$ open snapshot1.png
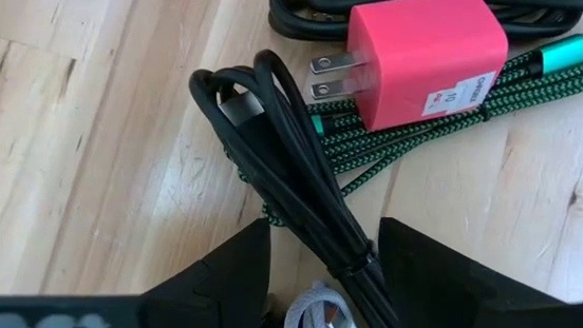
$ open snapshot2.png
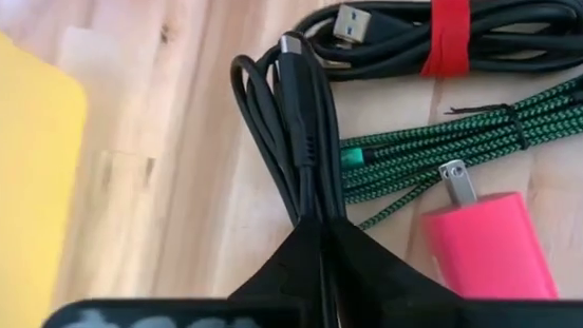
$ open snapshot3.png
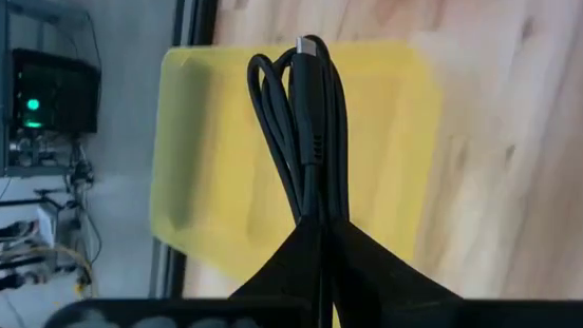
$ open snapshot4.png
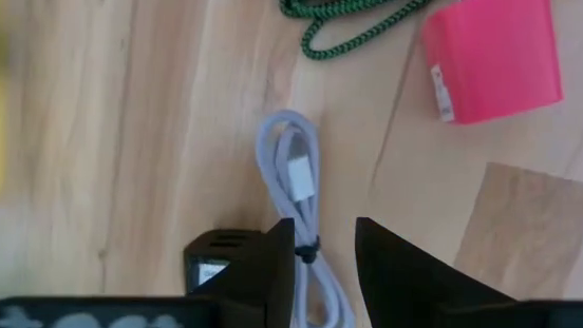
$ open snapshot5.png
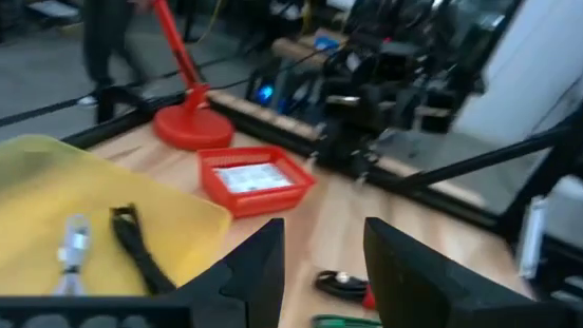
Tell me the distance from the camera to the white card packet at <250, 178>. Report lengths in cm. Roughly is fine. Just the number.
51
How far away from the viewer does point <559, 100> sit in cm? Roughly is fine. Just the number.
342
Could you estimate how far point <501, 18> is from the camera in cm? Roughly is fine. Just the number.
332
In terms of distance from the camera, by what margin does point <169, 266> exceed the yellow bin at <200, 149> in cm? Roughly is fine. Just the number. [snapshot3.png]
6
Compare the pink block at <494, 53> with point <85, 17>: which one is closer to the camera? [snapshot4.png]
pink block at <494, 53>
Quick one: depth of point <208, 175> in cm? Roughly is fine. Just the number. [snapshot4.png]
16
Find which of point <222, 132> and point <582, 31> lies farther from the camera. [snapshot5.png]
point <582, 31>
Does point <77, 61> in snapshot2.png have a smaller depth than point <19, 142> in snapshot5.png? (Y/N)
Y.
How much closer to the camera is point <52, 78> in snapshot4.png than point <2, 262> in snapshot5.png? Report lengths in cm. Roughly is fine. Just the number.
15
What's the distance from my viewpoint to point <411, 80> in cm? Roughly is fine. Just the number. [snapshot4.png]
14
